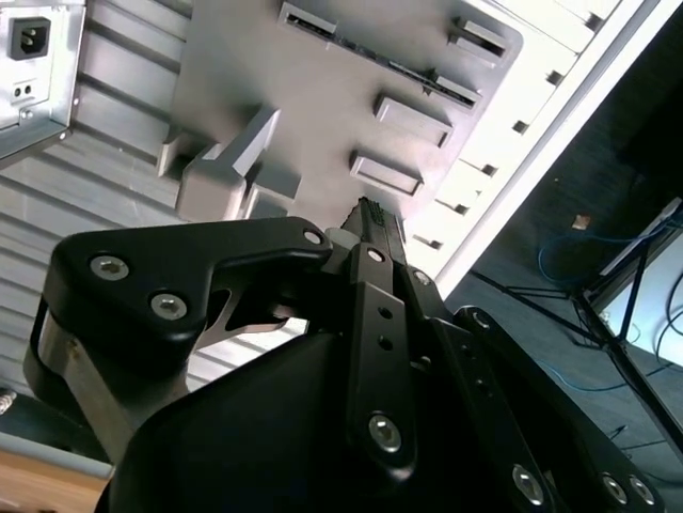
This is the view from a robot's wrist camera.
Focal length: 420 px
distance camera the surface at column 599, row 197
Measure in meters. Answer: 1.218
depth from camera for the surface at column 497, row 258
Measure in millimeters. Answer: 1343
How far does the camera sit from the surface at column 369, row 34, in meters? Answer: 0.288
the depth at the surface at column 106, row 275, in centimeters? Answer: 7.5
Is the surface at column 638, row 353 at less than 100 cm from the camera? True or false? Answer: false
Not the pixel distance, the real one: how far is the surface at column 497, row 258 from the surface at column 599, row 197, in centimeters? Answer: 33.3
